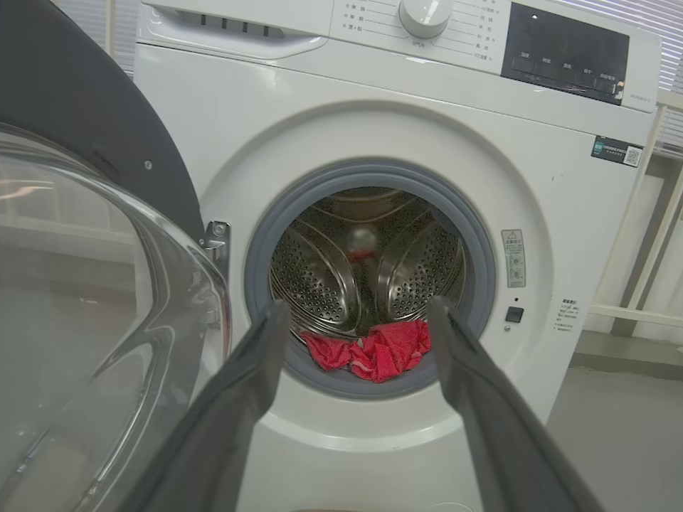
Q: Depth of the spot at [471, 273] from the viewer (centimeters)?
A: about 44.9 cm
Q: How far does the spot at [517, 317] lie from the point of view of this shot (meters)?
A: about 0.449 m
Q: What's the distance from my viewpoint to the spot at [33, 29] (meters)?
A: about 0.204 m
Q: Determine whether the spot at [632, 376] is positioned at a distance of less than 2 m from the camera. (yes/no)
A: yes
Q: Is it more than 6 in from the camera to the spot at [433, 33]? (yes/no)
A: yes
